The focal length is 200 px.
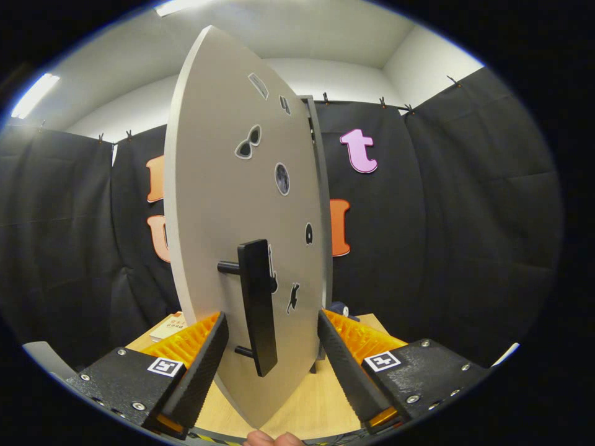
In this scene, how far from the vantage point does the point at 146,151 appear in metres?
0.897

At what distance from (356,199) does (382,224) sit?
187mm

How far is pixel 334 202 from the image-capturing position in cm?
95.6

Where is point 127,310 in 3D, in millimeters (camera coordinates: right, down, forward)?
(-938, 574, 741)

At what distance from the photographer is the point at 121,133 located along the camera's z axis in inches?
36.98

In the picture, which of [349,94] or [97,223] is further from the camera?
[349,94]

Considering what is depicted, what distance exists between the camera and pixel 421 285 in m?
0.909

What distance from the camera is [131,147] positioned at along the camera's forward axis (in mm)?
903

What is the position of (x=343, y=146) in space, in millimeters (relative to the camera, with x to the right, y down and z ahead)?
(240, -439, 942)

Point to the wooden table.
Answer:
(319, 396)

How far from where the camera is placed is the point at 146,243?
0.859 m

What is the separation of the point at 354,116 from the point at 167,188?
1126 mm

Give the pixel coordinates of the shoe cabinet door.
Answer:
(235, 204)

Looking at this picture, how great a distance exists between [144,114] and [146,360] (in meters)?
1.719

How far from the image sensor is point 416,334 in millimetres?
871

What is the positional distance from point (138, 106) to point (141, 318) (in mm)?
1811

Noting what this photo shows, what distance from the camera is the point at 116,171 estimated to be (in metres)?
0.864

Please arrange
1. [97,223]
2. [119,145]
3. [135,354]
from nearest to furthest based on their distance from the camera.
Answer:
[135,354], [97,223], [119,145]
